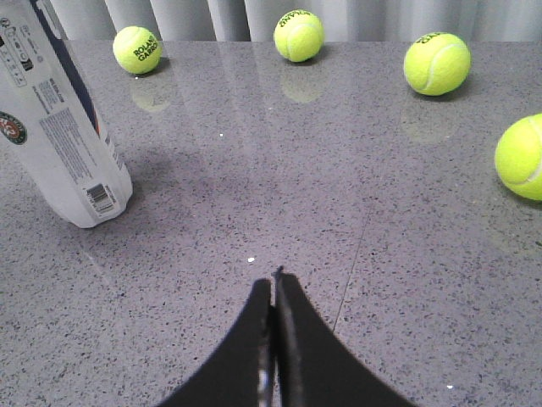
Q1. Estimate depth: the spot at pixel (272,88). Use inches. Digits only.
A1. 21.3

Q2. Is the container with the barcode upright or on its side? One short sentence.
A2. The container is standing upright.

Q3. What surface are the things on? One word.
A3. Countertop

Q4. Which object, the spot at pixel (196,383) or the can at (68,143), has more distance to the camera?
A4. can at (68,143)

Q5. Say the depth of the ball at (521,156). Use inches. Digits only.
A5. 12.0

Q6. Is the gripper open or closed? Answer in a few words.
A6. It is closed

